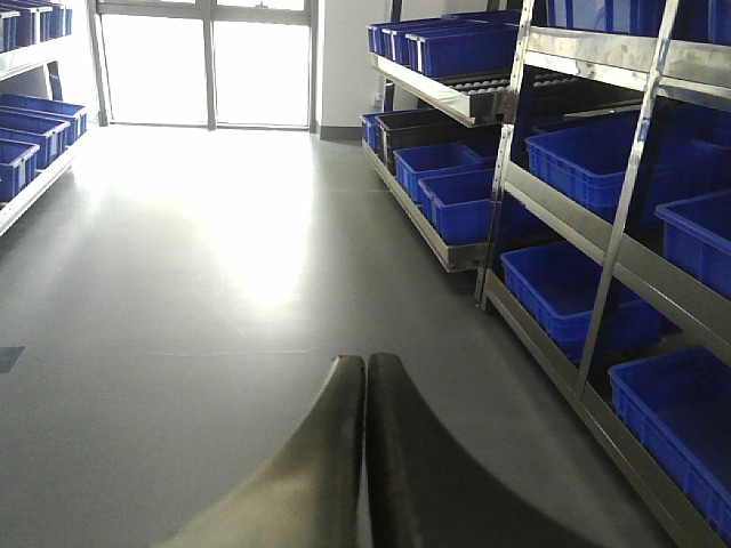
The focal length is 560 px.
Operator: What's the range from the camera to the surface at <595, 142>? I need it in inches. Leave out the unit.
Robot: 67.5
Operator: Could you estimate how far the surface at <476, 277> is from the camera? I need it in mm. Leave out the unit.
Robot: 2084
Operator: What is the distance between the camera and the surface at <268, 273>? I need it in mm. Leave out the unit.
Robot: 2297
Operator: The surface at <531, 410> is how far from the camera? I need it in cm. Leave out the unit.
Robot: 157.6
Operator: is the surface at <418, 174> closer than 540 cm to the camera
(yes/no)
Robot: yes
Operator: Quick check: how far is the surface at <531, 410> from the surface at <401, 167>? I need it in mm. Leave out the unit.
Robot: 1387
